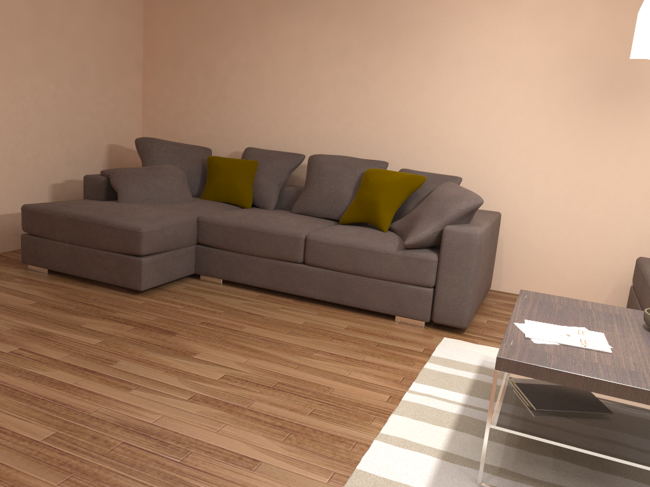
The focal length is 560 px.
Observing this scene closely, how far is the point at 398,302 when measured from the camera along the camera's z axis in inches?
160

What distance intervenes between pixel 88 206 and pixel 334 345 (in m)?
2.38

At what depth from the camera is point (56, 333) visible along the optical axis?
3.42 m

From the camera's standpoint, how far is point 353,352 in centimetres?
351

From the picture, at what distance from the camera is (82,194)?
5.89 m

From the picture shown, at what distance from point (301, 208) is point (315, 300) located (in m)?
1.00

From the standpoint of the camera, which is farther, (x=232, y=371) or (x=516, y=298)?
(x=516, y=298)

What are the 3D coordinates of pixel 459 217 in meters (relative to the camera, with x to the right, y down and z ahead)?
(0.94, -0.18, 3.91)

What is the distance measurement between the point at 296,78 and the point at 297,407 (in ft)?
12.5

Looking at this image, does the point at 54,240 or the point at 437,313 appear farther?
the point at 54,240

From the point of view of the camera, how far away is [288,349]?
11.4ft

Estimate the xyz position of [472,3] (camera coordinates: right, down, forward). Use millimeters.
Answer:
(1288, -2097, 4914)

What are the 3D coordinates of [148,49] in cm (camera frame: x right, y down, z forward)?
(-198, -219, 633)

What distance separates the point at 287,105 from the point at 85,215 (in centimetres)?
238

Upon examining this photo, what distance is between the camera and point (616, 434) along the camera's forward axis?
221cm

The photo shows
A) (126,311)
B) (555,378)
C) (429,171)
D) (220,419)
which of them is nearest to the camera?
(555,378)

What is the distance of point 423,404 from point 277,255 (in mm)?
1906

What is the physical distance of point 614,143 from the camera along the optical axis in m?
4.65

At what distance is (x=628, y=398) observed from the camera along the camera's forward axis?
1.98 metres

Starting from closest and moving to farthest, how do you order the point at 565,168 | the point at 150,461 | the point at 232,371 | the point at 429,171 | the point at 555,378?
the point at 555,378, the point at 150,461, the point at 232,371, the point at 565,168, the point at 429,171

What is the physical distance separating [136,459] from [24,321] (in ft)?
5.86

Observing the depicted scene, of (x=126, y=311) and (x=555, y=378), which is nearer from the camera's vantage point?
(x=555, y=378)

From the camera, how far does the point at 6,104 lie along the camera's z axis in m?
4.95
